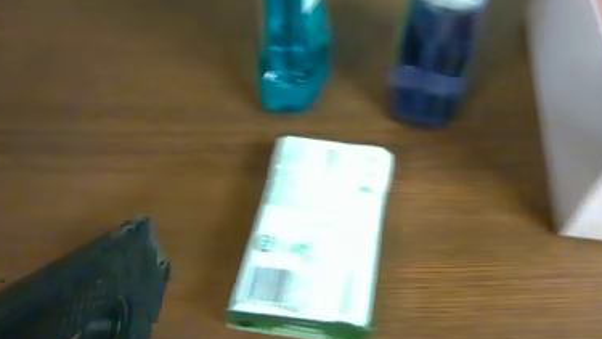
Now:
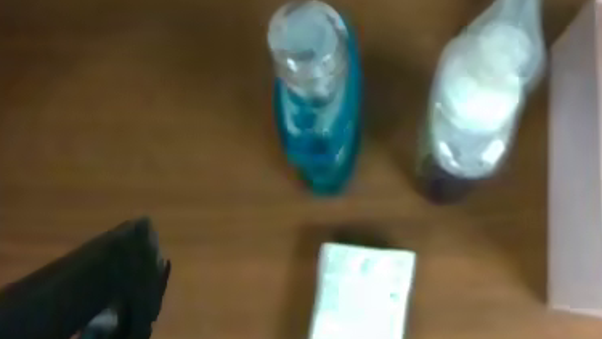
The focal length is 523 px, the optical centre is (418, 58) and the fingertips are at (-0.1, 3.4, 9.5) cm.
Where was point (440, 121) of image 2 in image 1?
out of view
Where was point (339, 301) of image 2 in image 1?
[296, 188]
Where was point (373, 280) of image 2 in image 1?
[339, 171]
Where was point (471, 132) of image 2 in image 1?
out of view
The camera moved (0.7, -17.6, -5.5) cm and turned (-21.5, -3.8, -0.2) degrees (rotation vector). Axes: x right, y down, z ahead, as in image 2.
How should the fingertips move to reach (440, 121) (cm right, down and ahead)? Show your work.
Same point in image 1: out of view, so can't triangulate
Depth ≈ 26.7 cm
Right of the camera = (x - centre x) · depth / focal length = (440 - 418) · 26.7 / 523 = 1.1 cm
Down from the camera = (y - centre y) · depth / focal length = (121 - 58) · 26.7 / 523 = 3.2 cm
Offset = (right, down, depth) - fingertips = (1.1, 3.2, 26.7) - (-0.1, 3.4, 9.5) = (1.2, -0.2, 17.2) cm
If I closed now, would that point be between the fingertips? no
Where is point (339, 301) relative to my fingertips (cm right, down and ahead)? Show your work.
Same point in image 1: (296, 188)
Lens distortion: small
Without the rotation = (296, 188) rotated by (21.5, 3.8, 0.2) degrees = (334, -12)
Disparity in y = -12 - 301 = -313 px
Pixels from centre = -12 - 58 = -70 px
Depth = (focal length · move down - pixels from centre · move ahead) / disparity = (523 · (-17.6) - (-70) · (-5.5)) / (-313) = (-9204.8 - 385) / (-313) = -9589.8 / (-313) = 30.6 cm
Right of the camera = (x - centre x) · depth / focal length = (339 - 418) · 30.6 / 523 = -4.6 cm
Down from the camera = (y - centre y) · depth / focal length = (301 - 58) · 30.6 / 523 = 14.2 cm
Offset = (right, down, depth) - fingertips = (-4.6, 14.2, 30.6) - (-0.1, 3.4, 9.5) = (-4.5, 10.8, 21.1) cm
If I closed now, would that point be between the fingertips? no
